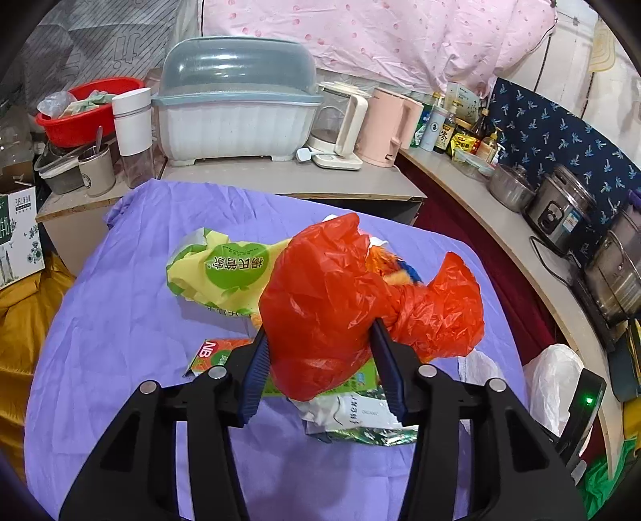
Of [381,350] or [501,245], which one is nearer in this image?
[381,350]

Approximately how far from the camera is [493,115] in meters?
0.840

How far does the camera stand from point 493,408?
5.0 cm

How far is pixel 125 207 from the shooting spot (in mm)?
363

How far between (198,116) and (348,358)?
1.725 ft

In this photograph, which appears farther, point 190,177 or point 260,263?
point 190,177

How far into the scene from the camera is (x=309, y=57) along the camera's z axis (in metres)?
0.464

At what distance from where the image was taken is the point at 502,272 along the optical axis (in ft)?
1.723

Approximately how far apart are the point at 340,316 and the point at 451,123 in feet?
3.425

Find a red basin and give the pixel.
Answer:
(83, 108)

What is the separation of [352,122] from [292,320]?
0.569 metres

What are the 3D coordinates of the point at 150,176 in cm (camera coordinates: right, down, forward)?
(-37.2, -18.4, 41.9)

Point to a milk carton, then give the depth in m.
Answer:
(360, 417), 0.172 m

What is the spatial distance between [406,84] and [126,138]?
0.930 meters

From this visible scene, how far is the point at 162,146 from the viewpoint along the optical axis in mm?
429

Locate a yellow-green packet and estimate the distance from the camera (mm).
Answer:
(224, 273), 179 mm

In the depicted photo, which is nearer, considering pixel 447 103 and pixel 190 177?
pixel 190 177

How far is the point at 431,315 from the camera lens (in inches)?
5.04

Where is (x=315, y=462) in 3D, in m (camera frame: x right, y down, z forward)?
(-0.006, 0.178, 0.163)

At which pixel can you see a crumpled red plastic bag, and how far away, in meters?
(332, 296), 0.102 meters

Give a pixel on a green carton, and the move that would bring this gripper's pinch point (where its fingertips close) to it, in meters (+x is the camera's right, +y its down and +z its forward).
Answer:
(218, 354), offset (-0.086, 0.044, 0.052)

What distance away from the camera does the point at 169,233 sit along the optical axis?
29.9cm

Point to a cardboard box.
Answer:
(17, 237)
